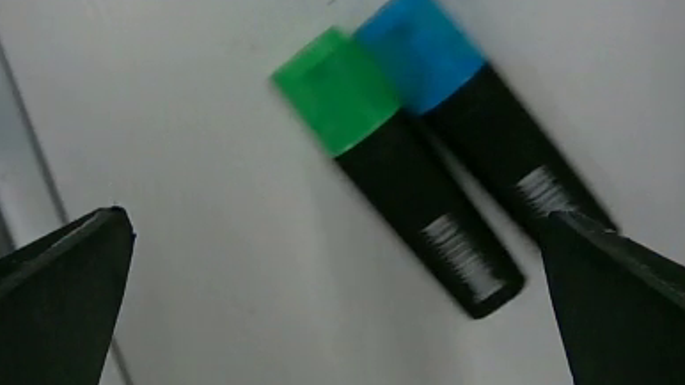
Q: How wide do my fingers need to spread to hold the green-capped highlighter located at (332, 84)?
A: 2.5 cm.
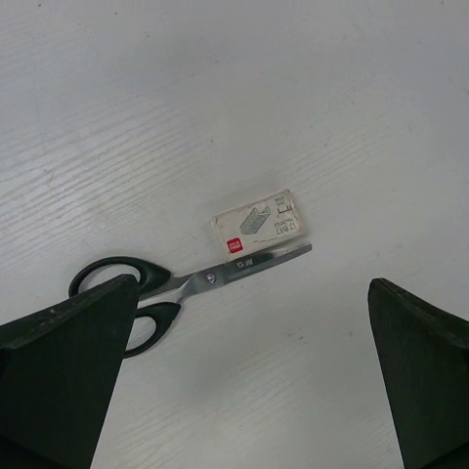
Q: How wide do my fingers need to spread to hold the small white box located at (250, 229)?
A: 2.9 cm.
